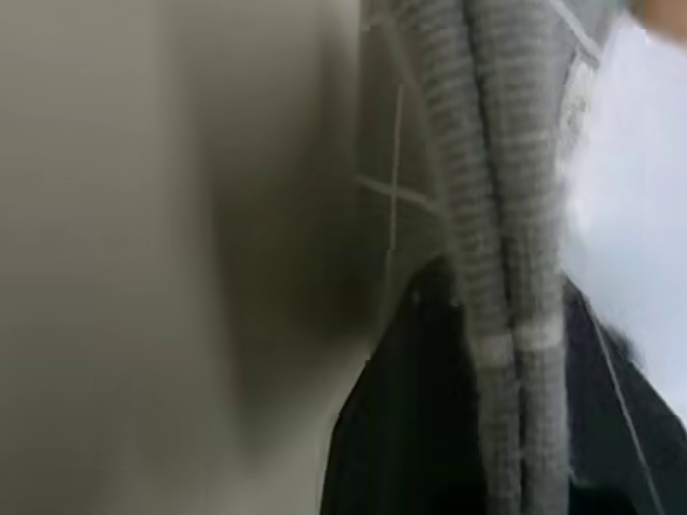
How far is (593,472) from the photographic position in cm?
5.6

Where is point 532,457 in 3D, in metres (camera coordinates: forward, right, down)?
(0.056, 0.016, 0.017)

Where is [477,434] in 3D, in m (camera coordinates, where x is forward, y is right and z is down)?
(0.059, 0.012, 0.016)

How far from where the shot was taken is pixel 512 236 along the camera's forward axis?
0.185 feet

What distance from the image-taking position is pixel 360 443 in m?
0.062

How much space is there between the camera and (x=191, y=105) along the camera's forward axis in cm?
11.9

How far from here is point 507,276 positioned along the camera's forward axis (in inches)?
2.27

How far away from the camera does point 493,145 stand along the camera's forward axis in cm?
5.6

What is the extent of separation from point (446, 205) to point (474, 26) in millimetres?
15

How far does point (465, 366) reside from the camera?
0.064 metres

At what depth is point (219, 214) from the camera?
4.65 inches

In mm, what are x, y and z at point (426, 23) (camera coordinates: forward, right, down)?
(55, 7, -19)

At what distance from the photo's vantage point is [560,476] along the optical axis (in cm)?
5.6
